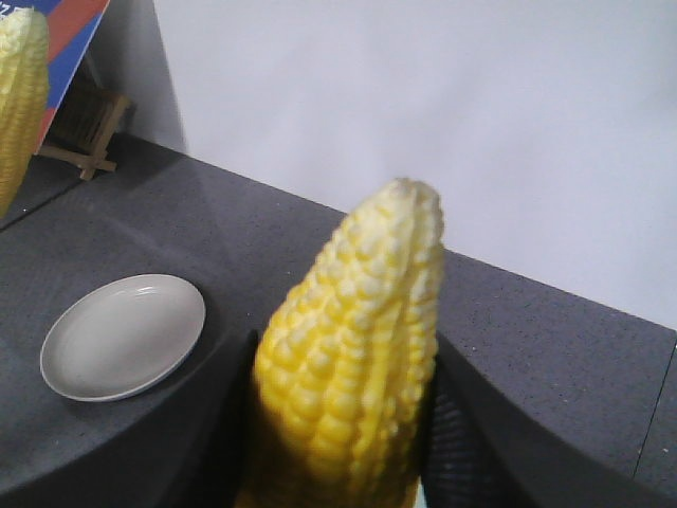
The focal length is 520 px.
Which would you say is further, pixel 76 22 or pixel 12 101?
pixel 76 22

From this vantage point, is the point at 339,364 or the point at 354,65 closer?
the point at 339,364

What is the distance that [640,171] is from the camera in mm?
559

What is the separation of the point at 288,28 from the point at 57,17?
399mm

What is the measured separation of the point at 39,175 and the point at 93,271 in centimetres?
37.3

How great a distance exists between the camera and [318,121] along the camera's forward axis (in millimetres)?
802

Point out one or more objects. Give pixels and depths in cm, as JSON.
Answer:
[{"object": "small wooden stand", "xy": [90, 131], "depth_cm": 106.4}]

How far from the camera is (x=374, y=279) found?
93mm

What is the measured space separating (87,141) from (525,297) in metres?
0.879

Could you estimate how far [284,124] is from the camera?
854mm

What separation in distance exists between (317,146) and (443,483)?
763 millimetres

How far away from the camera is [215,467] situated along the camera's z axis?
79mm

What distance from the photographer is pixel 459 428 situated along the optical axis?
0.085m

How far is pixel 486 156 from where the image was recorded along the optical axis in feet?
2.153

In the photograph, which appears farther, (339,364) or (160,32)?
(160,32)

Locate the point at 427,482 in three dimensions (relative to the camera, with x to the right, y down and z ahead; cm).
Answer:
(1.6, 4.8, 10.3)

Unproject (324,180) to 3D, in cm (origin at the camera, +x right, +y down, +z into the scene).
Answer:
(-3.1, -9.4, 86.2)

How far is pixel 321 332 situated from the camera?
9.5 cm
